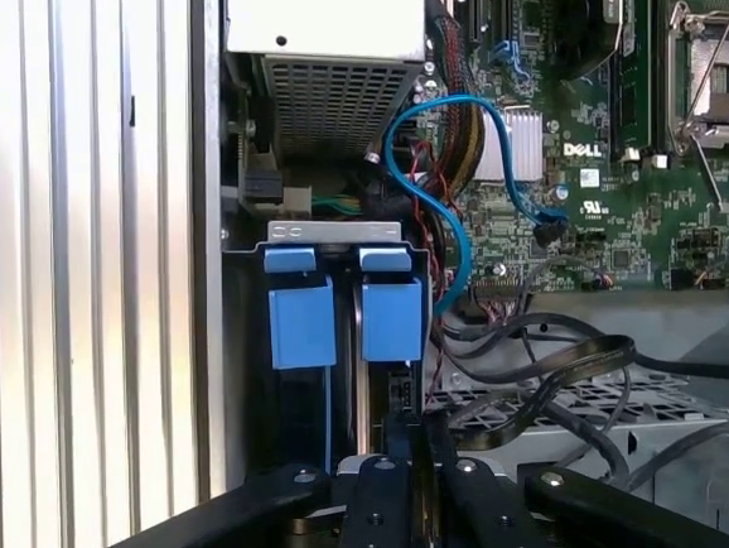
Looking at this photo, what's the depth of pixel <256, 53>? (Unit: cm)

15.4 cm

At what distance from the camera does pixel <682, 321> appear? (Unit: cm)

34.6 cm

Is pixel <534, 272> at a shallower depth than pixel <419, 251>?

no

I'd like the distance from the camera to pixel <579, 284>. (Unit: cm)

32.2 cm

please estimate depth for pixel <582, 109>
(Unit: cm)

32.1 cm

